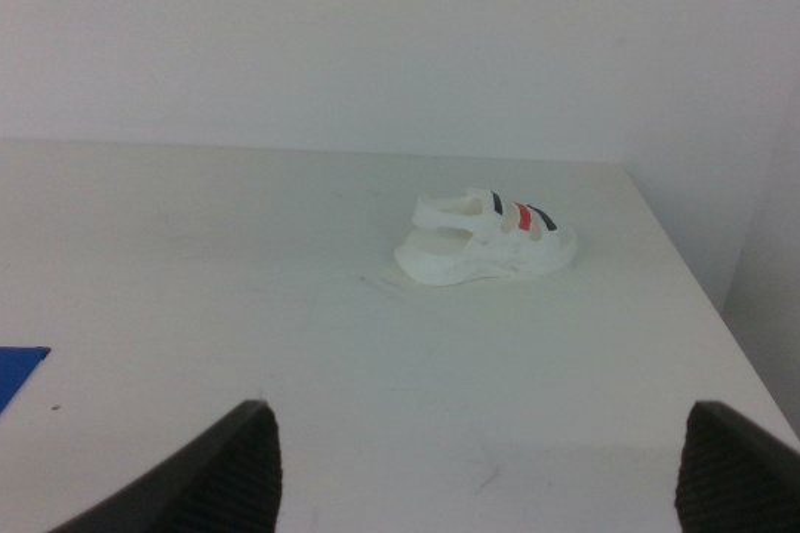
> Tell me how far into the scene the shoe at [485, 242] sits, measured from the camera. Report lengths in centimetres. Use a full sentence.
The depth of the shoe at [485, 242] is 45.1 centimetres.
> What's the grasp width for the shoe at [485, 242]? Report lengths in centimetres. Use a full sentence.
To grasp the shoe at [485, 242], the gripper must open about 6.1 centimetres.
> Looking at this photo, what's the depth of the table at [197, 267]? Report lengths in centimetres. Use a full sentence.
Relative to the camera, the table at [197, 267] sits at a depth of 45.4 centimetres.
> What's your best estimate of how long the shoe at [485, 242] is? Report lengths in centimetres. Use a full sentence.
The maximum extent of the shoe at [485, 242] is roughly 10.6 centimetres.
